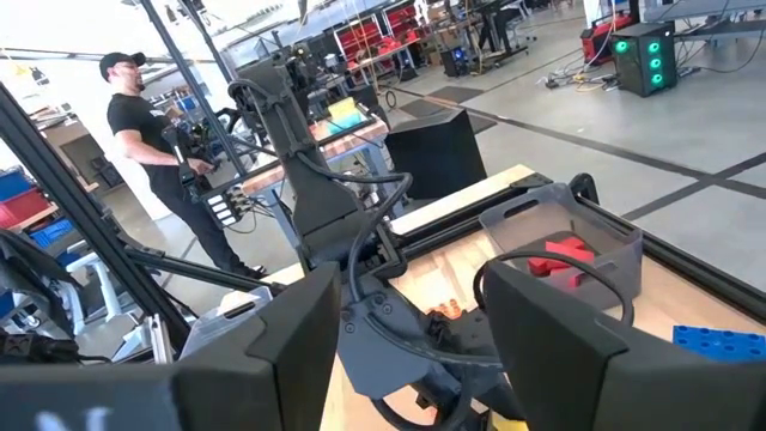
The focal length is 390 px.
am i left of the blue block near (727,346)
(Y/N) Y
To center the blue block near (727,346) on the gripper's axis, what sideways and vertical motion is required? 11.8 inches to the right, 7.0 inches down
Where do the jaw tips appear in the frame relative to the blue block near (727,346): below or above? above
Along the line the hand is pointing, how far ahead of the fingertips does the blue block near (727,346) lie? 7.3 inches
